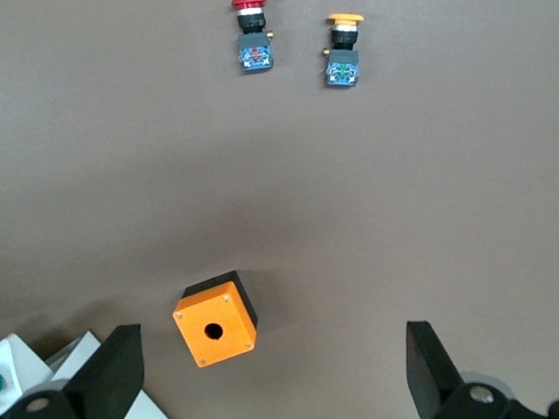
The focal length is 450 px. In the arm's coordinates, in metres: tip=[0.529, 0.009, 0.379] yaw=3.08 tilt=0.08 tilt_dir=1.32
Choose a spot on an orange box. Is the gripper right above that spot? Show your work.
Orange box: pixel (214, 316)
Going straight down, the gripper lands at: (296, 155)
Error right in the image ≈ -0.096 m
Error up in the image ≈ -0.175 m
Image right, in the arm's axes = (cos(yaw), sin(yaw)) = (cos(3.08), sin(3.08)) = (-0.998, 0.062)
Image up, in the arm's axes = (-sin(yaw), cos(yaw)) = (-0.062, -0.998)
Move = error right × image right + error up × image up = -0.096 × (-0.998, 0.062) + (-0.175) × (-0.062, -0.998) = (0.107, 0.169) m
Target = tip + move = (0.529, 0.009) + (0.107, 0.169) = (0.636, 0.178) m
Length of the move = √(0.107² + 0.169²) = 0.200 m
Lined up (within 0.02 m)? 0.200 ≥ 0.02, so no
